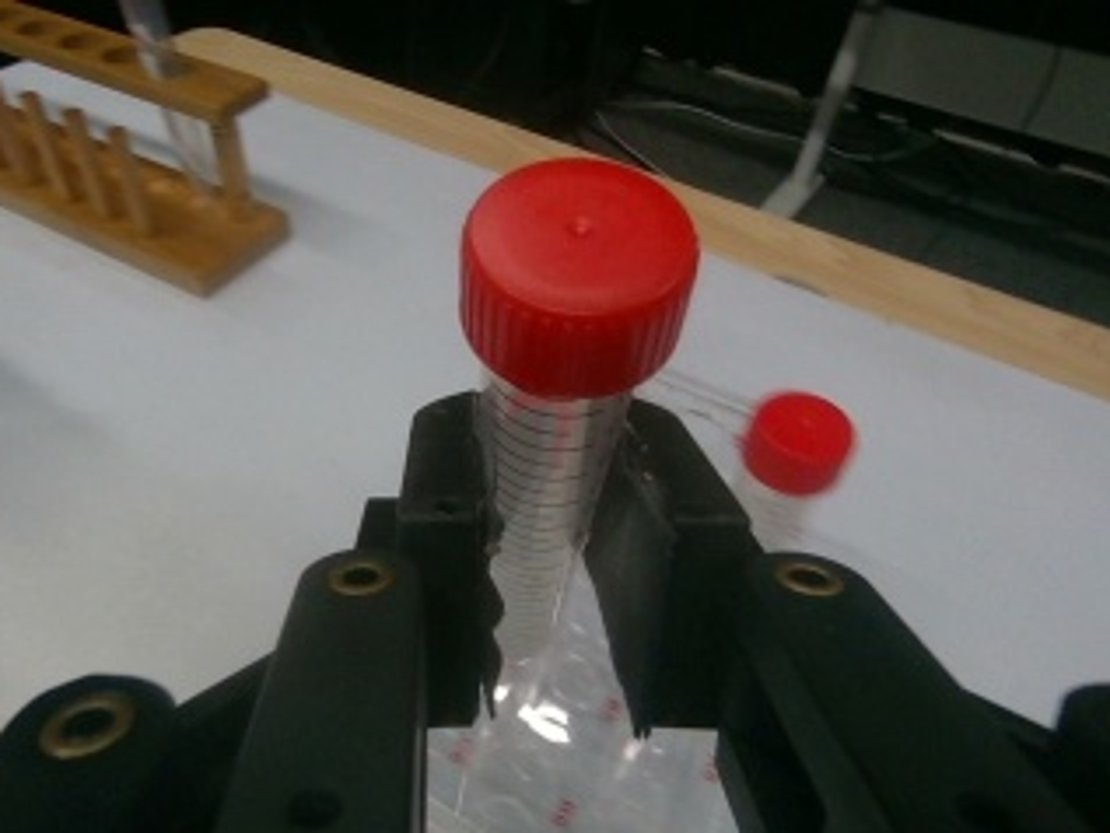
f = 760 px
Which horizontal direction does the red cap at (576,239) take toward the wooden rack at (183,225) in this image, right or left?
left
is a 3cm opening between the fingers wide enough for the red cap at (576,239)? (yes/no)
yes
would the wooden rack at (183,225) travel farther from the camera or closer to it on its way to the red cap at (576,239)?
closer
